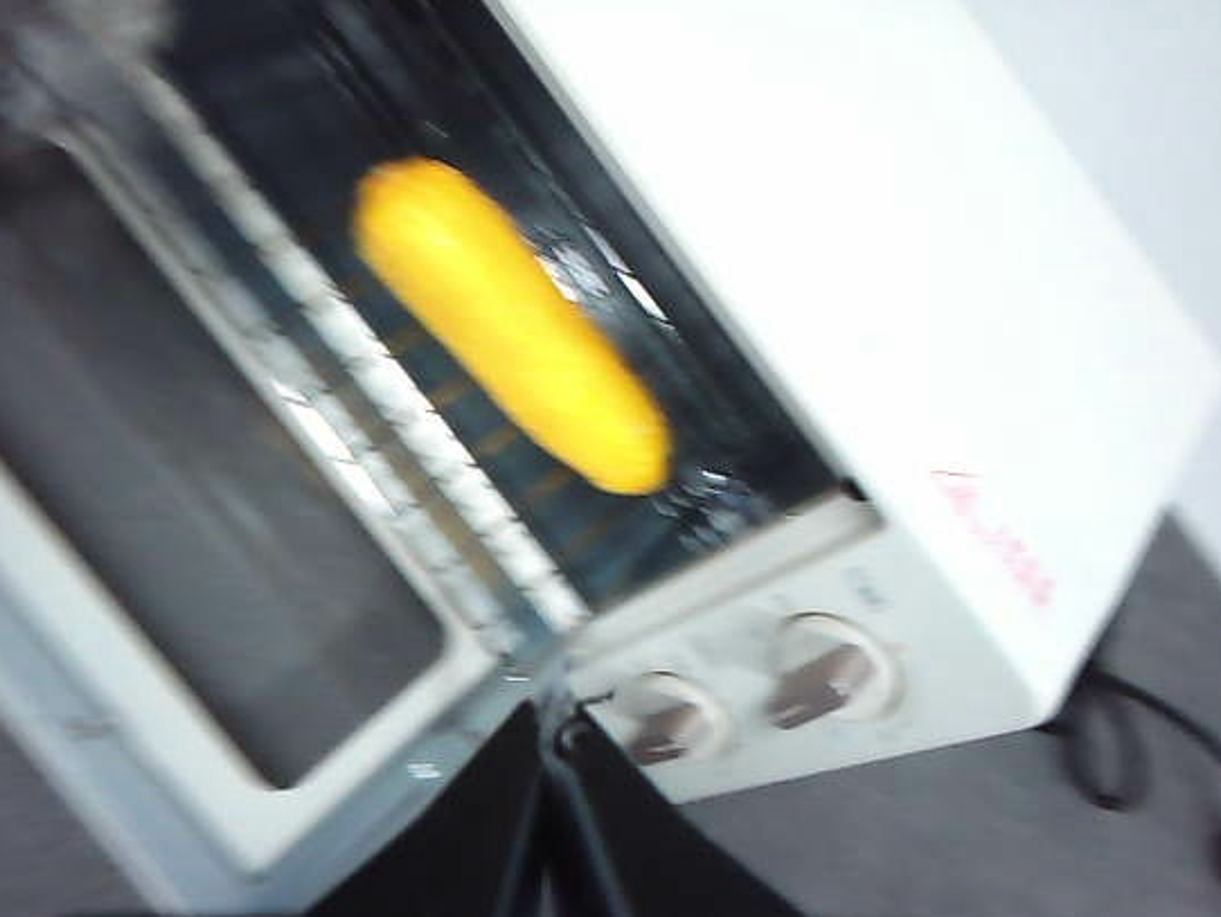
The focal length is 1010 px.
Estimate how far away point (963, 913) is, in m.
0.507
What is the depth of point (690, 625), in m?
0.331
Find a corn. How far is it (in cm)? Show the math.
Position in the image: (514, 321)
Endpoints: (468, 373), (559, 289)
Size in pixels = sqrt((559 - 468)^2 + (373 - 289)^2) = 124 px
True size: about 4.2 cm
Distance = focal length * true size / size in pixels = 1010 * 4.2 / 124 = 34.2 cm
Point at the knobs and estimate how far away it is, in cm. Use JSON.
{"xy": [825, 679], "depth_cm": 28.2}
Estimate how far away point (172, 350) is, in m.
0.390
